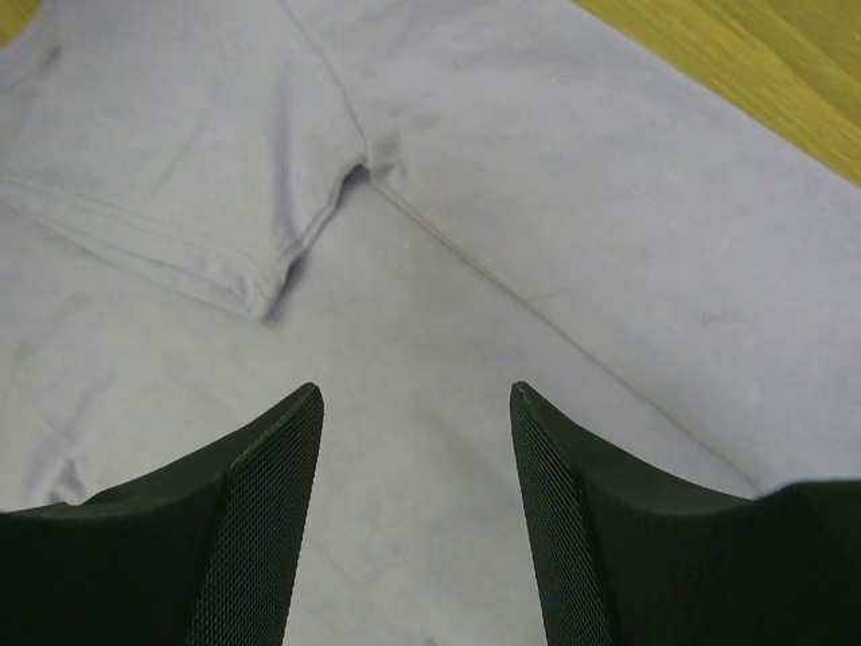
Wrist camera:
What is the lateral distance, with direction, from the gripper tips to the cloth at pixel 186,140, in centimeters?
It's 11.9 centimeters left.
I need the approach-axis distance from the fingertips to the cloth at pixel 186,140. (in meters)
Around 0.165 meters to go.
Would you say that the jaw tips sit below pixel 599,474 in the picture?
No.
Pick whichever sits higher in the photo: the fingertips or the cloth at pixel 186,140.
The cloth at pixel 186,140 is higher in the photo.
